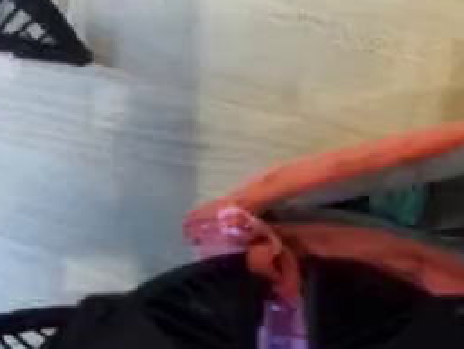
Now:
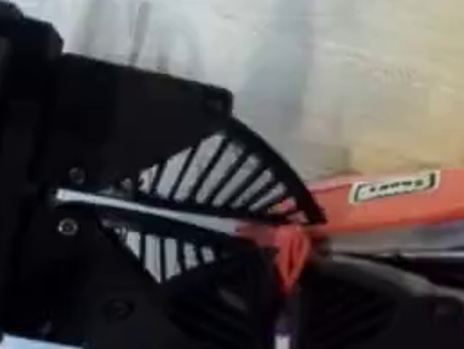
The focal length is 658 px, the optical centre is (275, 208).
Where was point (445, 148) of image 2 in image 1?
[412, 124]
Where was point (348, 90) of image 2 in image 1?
[304, 59]
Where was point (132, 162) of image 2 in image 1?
moved
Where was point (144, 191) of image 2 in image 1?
moved
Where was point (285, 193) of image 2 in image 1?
moved
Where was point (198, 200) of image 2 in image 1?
moved
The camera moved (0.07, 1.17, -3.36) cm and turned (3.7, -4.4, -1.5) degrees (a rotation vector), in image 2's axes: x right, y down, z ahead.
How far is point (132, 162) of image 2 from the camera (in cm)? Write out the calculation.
In image 1: it moved, so can't triangulate
Depth ≈ 19.2 cm
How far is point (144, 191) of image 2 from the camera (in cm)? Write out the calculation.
In image 1: it moved, so can't triangulate
Depth ≈ 20.4 cm
